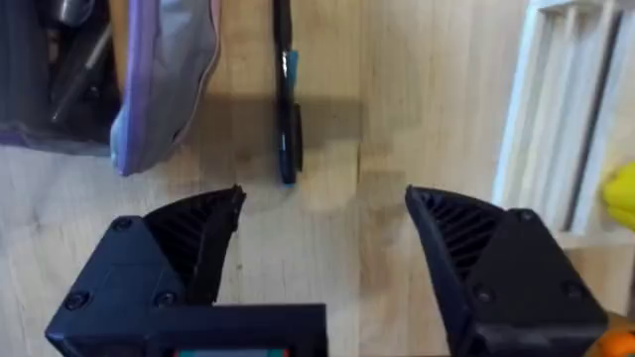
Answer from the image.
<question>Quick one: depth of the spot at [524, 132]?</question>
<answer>30.4 centimetres.</answer>
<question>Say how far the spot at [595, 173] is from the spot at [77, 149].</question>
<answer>34.6 centimetres.</answer>
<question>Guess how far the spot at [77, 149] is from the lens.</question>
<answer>19.5 centimetres.</answer>
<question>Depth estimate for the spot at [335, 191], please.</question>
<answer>27.7 centimetres.</answer>
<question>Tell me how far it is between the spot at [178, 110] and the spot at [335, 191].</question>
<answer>13.7 centimetres.</answer>
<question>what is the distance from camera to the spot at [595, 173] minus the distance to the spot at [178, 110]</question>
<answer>9.8 centimetres.</answer>
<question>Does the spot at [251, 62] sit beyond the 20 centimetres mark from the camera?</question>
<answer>Yes.</answer>
